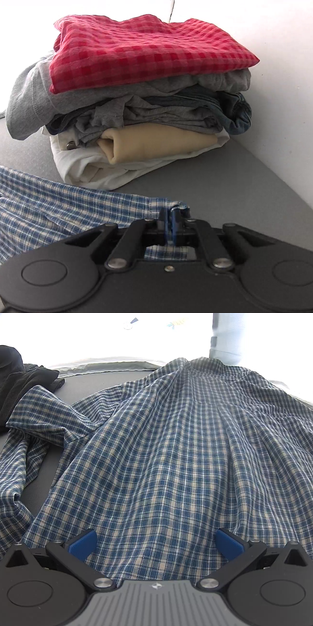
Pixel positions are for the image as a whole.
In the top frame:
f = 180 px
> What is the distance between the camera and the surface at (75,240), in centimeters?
It's about 7.0 cm away.
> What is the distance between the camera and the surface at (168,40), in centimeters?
It's about 18.5 cm away.
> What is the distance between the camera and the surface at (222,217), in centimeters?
It's about 21.4 cm away.
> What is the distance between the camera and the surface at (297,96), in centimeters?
It's about 23.2 cm away.
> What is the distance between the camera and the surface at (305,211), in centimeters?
It's about 23.0 cm away.
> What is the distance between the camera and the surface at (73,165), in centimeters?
It's about 19.0 cm away.
